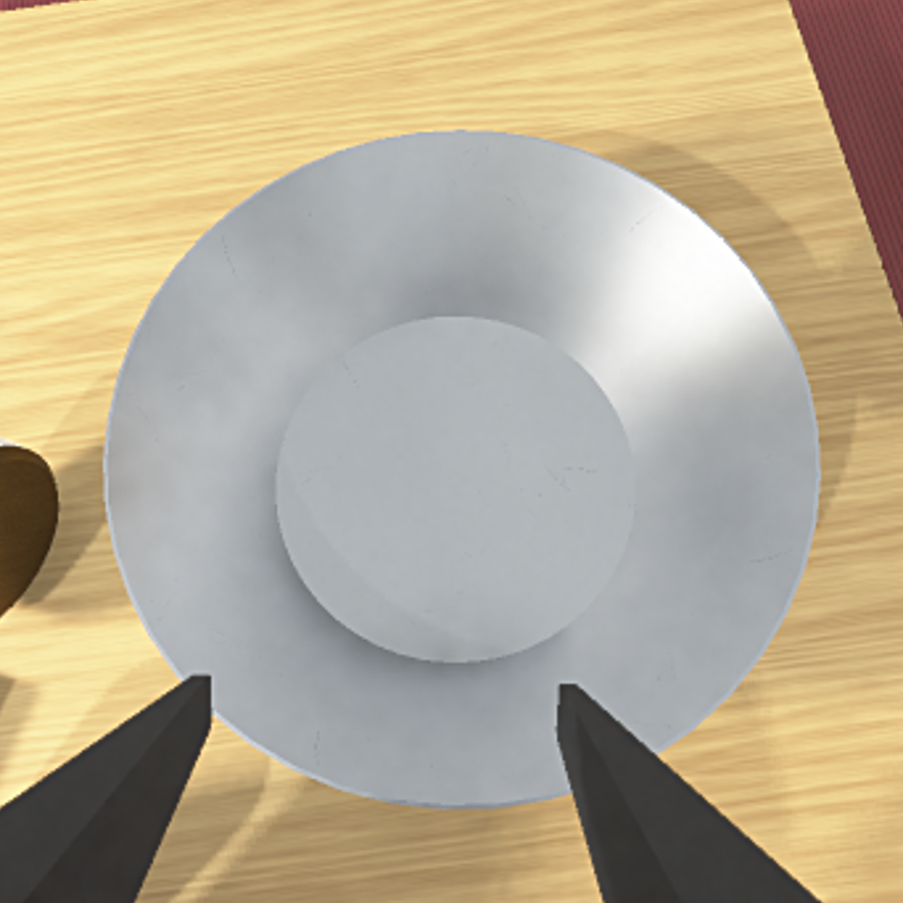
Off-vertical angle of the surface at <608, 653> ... 34 degrees
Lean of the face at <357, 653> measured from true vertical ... 35 degrees
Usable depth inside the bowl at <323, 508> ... 7 centimetres
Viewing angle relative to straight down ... 18 degrees
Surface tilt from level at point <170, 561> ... 57 degrees
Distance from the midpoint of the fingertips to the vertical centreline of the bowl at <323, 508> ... 9 centimetres
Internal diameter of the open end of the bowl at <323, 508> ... 25 centimetres
